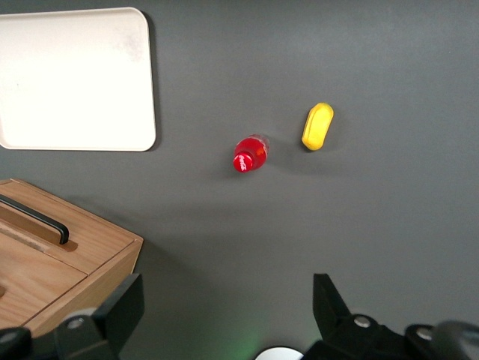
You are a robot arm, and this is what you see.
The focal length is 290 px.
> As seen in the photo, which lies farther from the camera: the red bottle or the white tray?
white tray
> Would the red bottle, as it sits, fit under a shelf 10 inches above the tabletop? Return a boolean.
True
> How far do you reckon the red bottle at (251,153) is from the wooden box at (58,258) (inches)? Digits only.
14.9
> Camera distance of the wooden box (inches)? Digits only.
19.2
